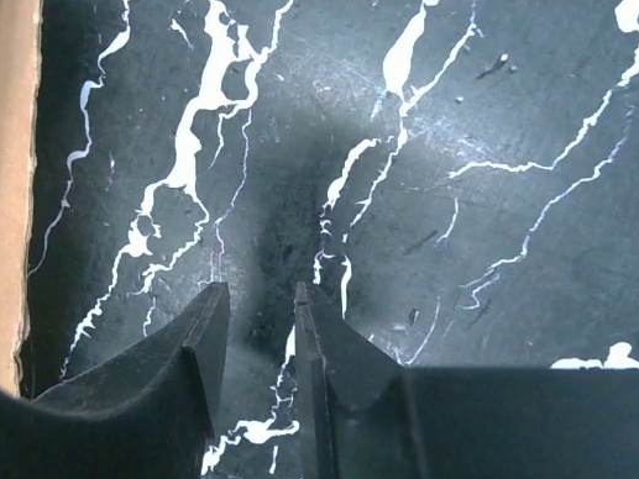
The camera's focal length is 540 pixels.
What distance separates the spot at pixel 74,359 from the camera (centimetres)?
19.2 cm.

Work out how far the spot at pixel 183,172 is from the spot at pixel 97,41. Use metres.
0.052 m.

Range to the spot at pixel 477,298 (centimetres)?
18.6 cm.

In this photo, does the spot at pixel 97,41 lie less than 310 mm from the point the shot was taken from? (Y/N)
Y.

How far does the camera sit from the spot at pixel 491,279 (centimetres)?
18.4 cm.

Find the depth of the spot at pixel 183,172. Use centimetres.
18.0 cm.

